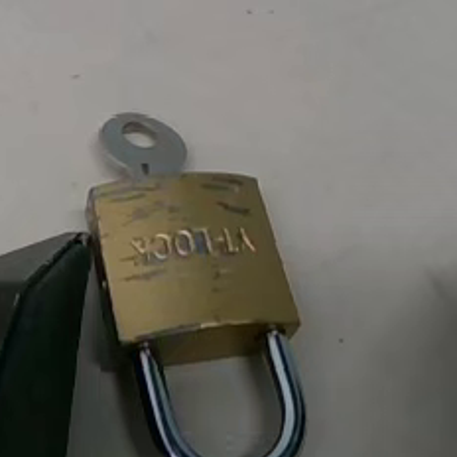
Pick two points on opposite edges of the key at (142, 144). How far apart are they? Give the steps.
True size ≈ 1.2 cm
Edges: (101, 144), (184, 144)
Size in the image = 184 − 101 = 83 px
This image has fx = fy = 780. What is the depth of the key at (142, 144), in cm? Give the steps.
Distance from the camera = focal length × true size / size in the image = 780 × 1.2 / 83 = 11.3 cm
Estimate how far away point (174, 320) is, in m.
0.090
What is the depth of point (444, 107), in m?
0.133
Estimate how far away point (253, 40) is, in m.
0.133
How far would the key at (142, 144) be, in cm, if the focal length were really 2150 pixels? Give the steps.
Distance from the camera = focal length × true size / size in the image = 2150 × 1.2 / 83 = 31.1 cm
